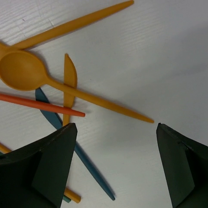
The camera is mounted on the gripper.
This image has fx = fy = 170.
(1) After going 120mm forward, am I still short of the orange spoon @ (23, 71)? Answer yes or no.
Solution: No
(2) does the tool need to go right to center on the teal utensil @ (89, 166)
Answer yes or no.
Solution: No
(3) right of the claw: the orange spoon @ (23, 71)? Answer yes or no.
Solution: No
